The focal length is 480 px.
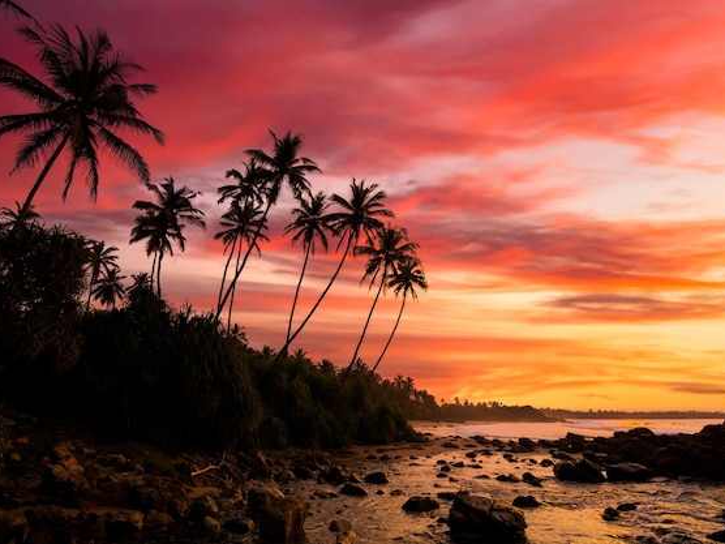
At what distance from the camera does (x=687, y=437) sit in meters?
38.4

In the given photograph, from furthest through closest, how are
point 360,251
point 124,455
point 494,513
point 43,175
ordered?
point 360,251, point 43,175, point 124,455, point 494,513

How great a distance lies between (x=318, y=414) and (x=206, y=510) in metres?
18.6

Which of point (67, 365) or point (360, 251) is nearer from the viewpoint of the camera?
point (67, 365)

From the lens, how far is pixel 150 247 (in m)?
47.6

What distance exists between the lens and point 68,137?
25.5 meters

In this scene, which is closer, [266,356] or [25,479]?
[25,479]

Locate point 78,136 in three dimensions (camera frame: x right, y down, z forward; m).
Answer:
(-15.19, -7.26, 25.79)

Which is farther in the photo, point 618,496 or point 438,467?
point 438,467

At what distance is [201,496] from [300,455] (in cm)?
1268

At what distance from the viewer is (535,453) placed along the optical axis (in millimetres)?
39340

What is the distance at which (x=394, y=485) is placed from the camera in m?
21.9

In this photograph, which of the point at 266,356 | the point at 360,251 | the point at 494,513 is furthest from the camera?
the point at 360,251

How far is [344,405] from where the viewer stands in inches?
1502

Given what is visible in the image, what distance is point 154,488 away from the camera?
15.5 metres

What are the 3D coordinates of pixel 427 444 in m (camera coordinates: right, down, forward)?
(5.65, 15.13, 42.64)

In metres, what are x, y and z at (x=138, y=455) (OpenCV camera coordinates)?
(-8.89, 7.30, 19.17)

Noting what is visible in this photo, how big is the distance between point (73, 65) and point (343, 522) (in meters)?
26.6

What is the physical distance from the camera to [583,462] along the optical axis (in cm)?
2566

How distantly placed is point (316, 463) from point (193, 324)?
405 inches

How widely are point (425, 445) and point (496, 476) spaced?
52.9 feet

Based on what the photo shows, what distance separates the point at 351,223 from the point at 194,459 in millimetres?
26243

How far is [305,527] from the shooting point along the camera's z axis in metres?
14.2
